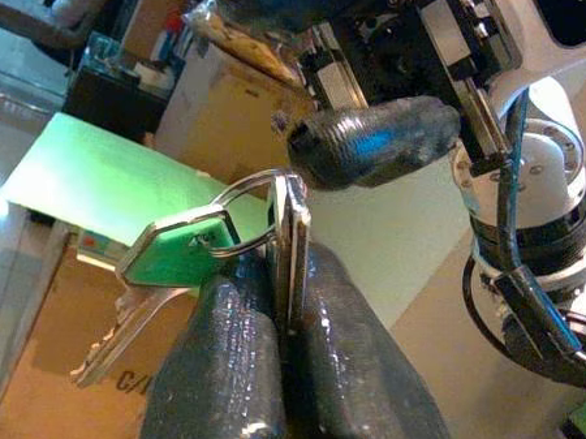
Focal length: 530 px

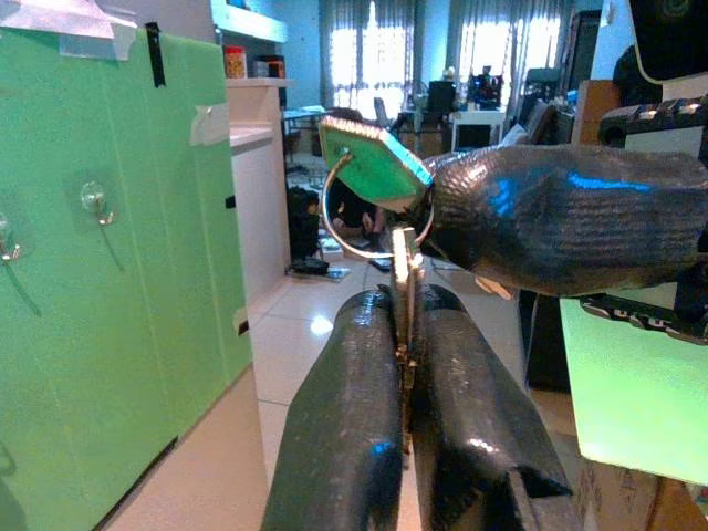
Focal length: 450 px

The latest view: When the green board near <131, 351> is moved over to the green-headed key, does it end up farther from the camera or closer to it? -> closer
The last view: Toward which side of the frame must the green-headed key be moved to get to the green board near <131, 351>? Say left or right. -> left
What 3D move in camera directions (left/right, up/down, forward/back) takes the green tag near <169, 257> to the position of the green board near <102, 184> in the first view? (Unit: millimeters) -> left by 180 / up by 43 / forward by 788
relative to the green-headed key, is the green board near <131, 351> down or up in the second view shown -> down
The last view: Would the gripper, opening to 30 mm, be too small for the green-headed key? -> No.
